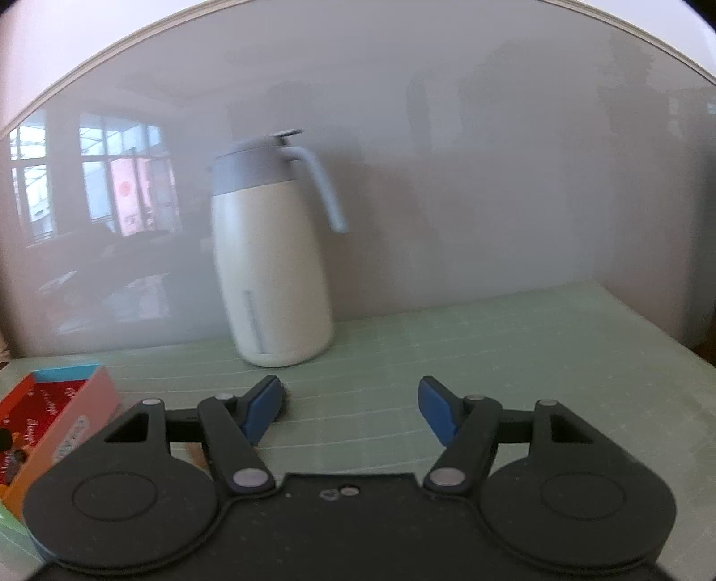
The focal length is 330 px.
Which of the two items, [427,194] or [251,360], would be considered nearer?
[251,360]

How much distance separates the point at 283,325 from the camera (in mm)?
367

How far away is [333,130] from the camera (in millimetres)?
409

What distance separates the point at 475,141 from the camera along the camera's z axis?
41.3 centimetres

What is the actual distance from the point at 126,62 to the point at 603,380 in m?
0.794

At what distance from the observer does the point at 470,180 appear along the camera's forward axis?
43.3cm

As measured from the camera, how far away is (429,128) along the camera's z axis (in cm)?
40.8

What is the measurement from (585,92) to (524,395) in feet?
1.679

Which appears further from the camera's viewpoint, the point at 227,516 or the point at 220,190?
the point at 220,190

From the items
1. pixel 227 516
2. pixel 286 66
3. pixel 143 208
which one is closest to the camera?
pixel 227 516

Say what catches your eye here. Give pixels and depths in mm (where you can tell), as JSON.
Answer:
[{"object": "jug", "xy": [273, 268], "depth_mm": 349}, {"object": "box", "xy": [58, 416]}]

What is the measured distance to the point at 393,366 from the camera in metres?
0.358

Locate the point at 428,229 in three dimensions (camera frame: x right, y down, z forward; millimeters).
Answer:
(110, -108, 457)

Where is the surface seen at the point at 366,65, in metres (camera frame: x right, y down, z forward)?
(0.022, -0.333, 0.375)

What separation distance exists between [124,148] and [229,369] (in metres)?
0.395

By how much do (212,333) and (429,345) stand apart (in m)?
0.339

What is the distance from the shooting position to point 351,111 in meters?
0.400

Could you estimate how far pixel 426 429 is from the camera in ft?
0.859
